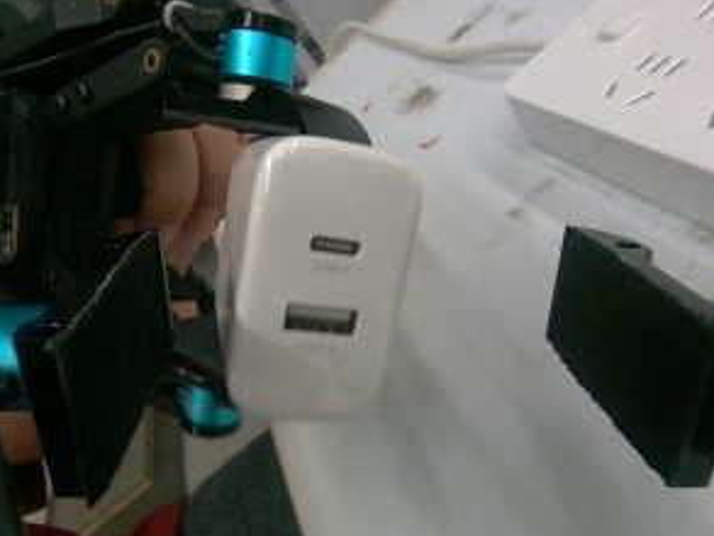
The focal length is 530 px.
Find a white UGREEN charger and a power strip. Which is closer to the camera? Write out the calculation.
White UGREEN charger: at (325, 196), depth ≈ 10.4 cm
Power strip: at (676, 96), depth ≈ 17.0 cm
Depths: 10.4 < 17.0
Answer: white UGREEN charger
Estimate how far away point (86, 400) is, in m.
0.076
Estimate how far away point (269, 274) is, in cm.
10.7
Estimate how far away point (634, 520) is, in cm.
13.5
